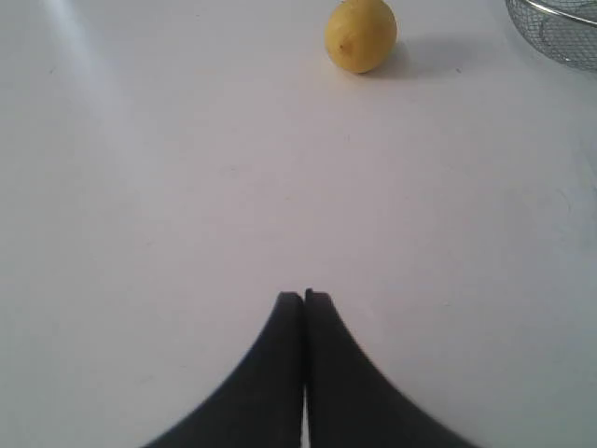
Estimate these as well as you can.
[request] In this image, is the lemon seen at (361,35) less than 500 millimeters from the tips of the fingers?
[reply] yes
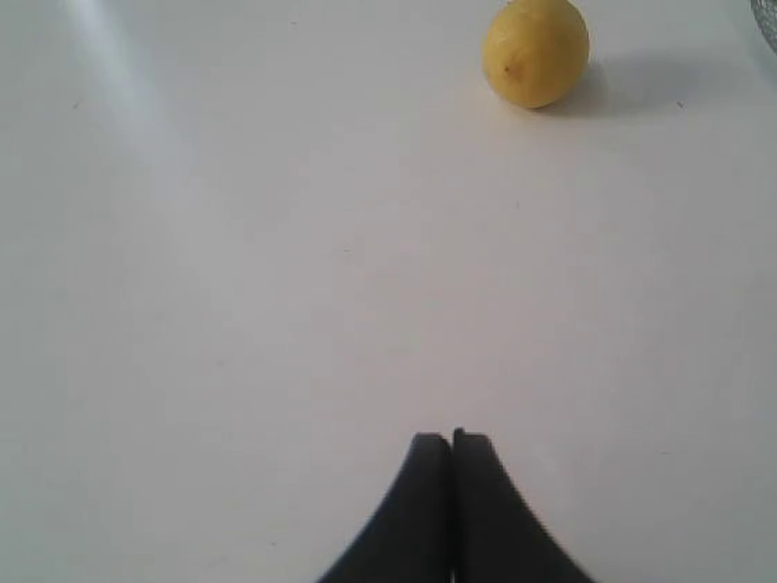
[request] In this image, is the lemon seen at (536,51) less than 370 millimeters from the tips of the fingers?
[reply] yes
